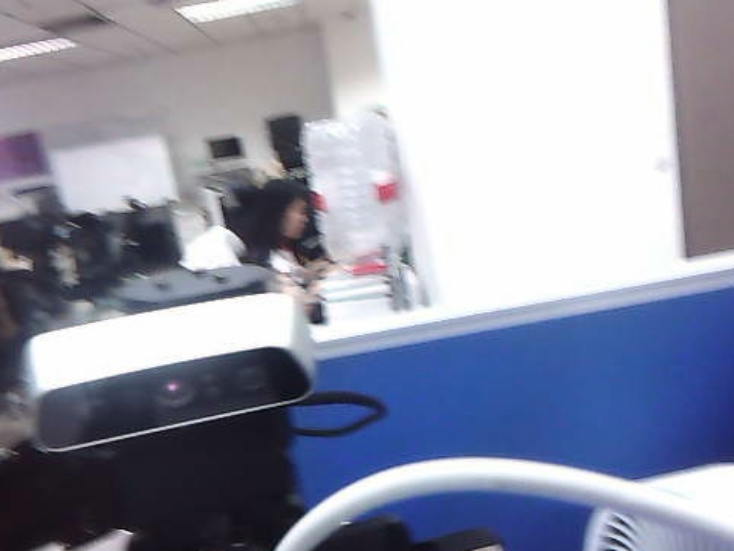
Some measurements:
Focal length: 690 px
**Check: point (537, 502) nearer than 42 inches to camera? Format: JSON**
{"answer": true}

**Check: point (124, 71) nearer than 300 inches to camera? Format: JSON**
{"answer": true}

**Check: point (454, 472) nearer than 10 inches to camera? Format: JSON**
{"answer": true}

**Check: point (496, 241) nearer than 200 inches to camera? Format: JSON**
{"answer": true}

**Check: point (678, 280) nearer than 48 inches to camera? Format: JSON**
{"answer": true}

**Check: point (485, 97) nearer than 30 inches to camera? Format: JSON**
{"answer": false}

